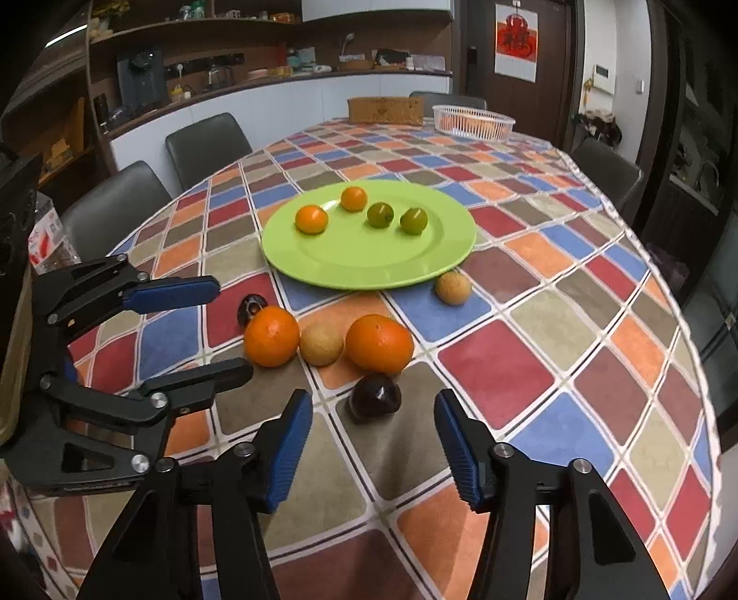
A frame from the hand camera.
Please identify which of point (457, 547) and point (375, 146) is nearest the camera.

The closer one is point (457, 547).

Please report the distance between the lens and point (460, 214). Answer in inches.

It's 11.3 in away.

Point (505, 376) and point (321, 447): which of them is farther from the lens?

Farther: point (505, 376)

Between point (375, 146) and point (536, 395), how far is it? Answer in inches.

My estimate is 24.1 in.

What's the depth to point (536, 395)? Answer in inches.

Maybe 6.5 in.

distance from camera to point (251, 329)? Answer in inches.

Looks like 6.6 in.

